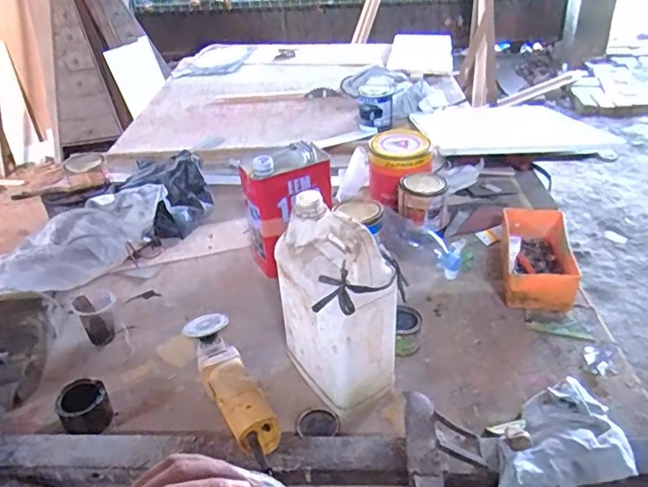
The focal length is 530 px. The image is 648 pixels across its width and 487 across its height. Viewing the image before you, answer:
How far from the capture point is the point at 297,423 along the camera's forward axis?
809 millimetres

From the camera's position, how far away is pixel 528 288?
3.097 ft

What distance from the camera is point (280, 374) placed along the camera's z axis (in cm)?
90.5

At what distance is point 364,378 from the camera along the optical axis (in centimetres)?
76.4

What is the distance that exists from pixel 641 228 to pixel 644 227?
15 millimetres

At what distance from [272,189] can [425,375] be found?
0.444 metres

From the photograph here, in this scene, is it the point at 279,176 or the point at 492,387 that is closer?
the point at 492,387

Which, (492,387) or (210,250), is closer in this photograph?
(492,387)

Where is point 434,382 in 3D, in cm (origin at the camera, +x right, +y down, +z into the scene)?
(18.1, 22.7, 85.8)

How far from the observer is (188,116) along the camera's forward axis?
1919 mm

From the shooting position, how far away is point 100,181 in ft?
4.133

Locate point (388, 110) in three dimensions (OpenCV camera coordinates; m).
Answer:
(0.202, -0.416, 1.639)

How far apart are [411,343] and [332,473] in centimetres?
27.3

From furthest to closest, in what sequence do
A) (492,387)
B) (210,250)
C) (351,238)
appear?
1. (210,250)
2. (492,387)
3. (351,238)

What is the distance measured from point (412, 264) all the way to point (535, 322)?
28.0 centimetres

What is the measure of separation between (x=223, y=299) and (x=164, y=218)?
279 millimetres

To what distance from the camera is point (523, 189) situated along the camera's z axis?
1398 mm

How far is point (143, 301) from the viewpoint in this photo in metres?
1.069

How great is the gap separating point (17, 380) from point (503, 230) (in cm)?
97.9

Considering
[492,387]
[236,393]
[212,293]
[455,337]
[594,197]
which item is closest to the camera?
[236,393]

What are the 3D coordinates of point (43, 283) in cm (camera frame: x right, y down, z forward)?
(-58.1, 8.3, 109.1)

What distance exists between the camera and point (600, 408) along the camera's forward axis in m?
0.747

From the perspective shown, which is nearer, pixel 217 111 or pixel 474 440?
pixel 474 440
